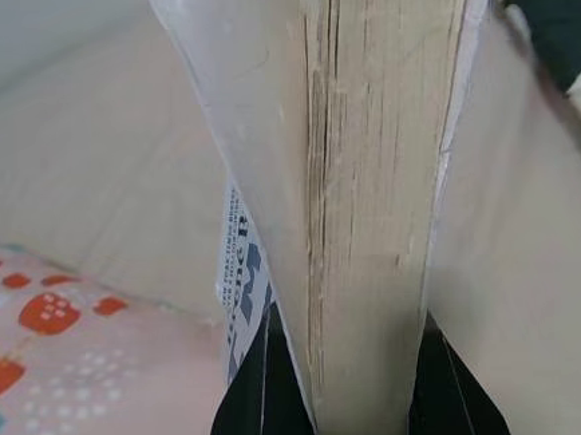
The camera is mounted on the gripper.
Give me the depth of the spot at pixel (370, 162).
About 71mm
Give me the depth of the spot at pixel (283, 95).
About 74mm
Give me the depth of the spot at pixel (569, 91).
About 393mm
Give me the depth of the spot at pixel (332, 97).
About 71mm
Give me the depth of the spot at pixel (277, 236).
About 73mm
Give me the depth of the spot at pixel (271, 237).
About 73mm
